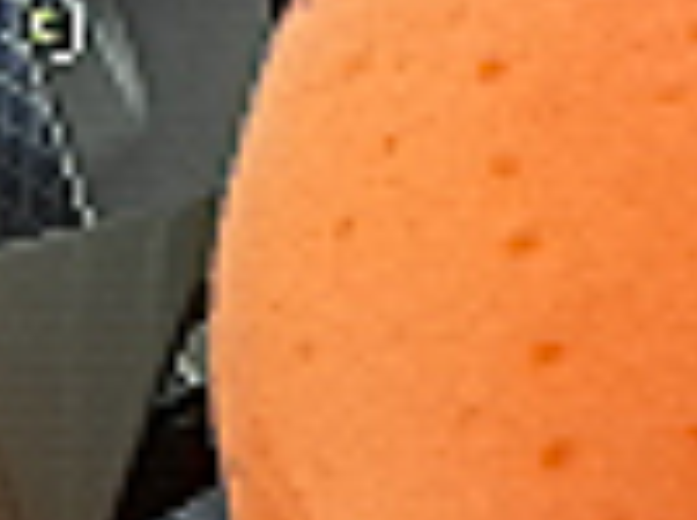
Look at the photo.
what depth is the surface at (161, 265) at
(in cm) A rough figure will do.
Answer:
It's roughly 23 cm from the lens.
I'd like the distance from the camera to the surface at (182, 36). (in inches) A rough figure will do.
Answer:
Maybe 24 in.
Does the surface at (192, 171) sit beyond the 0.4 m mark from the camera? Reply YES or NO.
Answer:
YES.
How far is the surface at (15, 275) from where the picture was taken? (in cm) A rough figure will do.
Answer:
Somewhere near 21 cm.
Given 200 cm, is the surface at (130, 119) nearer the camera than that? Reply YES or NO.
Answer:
YES.
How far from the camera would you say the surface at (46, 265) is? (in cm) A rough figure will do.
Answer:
It's about 21 cm away.
